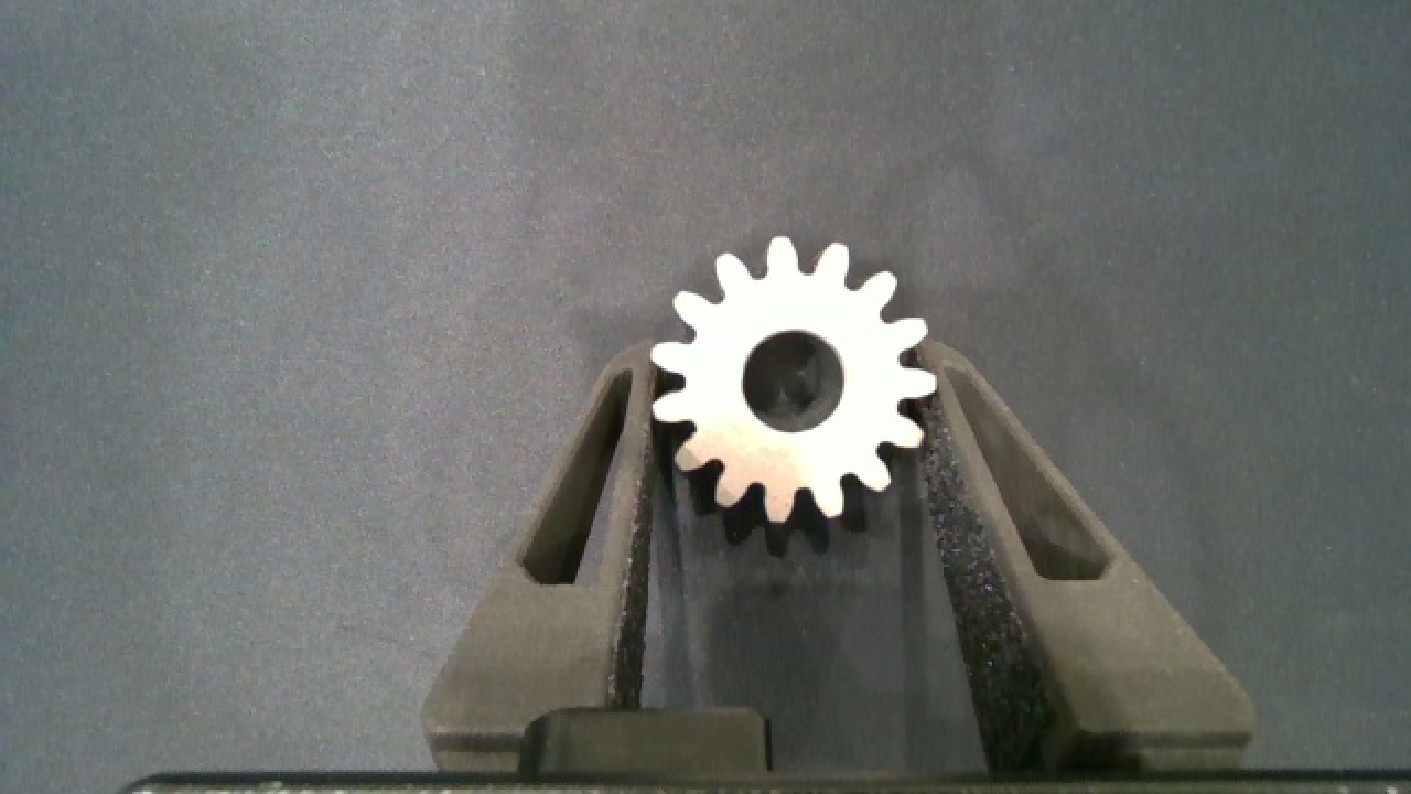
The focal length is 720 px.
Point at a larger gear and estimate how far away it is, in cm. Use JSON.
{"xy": [739, 442], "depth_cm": 10.7}
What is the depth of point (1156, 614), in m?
0.07
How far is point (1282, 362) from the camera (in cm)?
12.8
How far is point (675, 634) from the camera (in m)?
0.13
